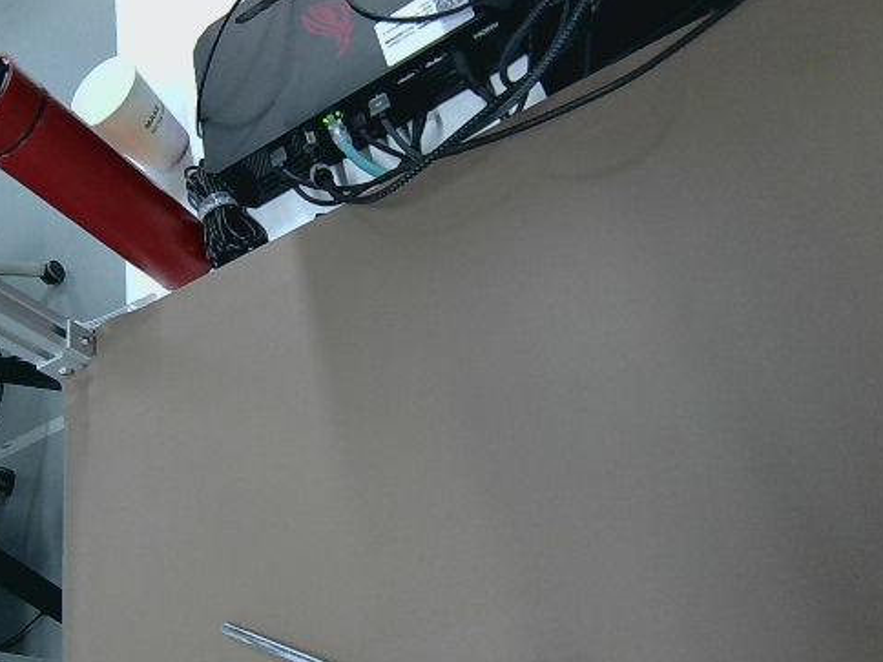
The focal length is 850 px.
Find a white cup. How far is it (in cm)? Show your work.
Location: (114, 99)
Endpoints: (89, 72), (178, 161)
Apparent size = sqrt((178 - 89)**2 + (161 - 72)**2) = 126 px
Actual size ~ 11.0 cm
Depth = focal length * actual size / apparent size = 850 * 11.0 / 126 = 74.2 cm
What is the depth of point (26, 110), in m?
0.566
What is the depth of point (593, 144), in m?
0.495
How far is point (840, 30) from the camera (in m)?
0.447
